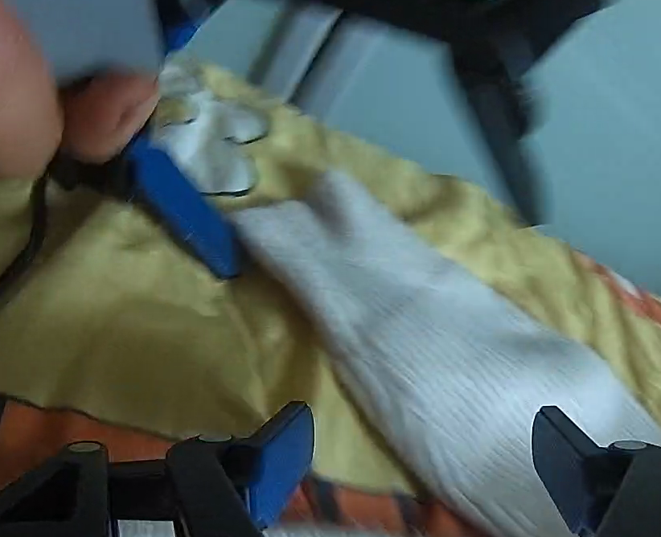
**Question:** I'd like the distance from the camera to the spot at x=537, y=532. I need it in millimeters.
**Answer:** Around 179 millimeters.

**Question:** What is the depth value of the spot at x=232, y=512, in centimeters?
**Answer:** Close to 7.5 centimeters.

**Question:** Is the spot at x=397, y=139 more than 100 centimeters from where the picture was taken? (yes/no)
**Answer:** no

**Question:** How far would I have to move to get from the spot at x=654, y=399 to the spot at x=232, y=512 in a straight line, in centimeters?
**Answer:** 29.5 centimeters

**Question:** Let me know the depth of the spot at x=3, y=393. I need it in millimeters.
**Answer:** Close to 143 millimeters.

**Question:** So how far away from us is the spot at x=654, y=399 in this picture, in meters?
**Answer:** Maybe 0.293 meters.

